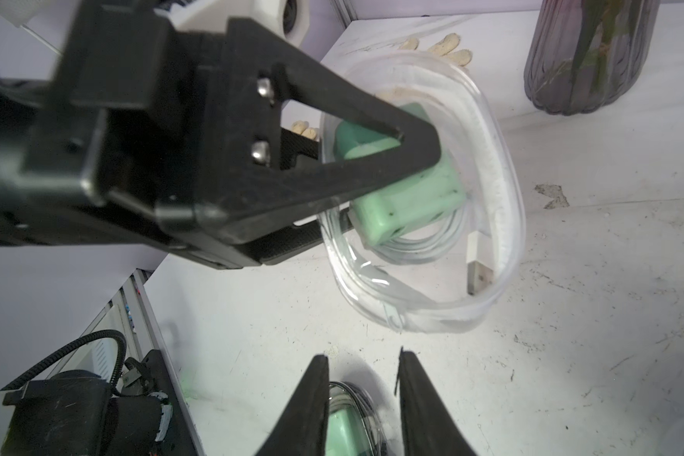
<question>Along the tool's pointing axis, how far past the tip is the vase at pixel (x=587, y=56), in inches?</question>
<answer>Roughly 9.0 inches ahead of the tips.</answer>
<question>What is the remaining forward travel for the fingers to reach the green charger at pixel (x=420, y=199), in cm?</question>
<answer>3.1 centimetres.</answer>
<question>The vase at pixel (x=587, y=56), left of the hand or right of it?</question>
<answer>right</answer>
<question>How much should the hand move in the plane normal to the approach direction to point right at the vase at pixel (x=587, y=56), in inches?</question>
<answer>To line the gripper up with the vase at pixel (x=587, y=56) in its own frame, it should move 8.6 inches right and 4.2 inches up.</answer>
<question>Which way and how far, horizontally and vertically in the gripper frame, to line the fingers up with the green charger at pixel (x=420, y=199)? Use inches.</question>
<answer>Aligning the claw with the green charger at pixel (x=420, y=199) in the gripper frame takes 0.9 inches right and 1.9 inches up.</answer>
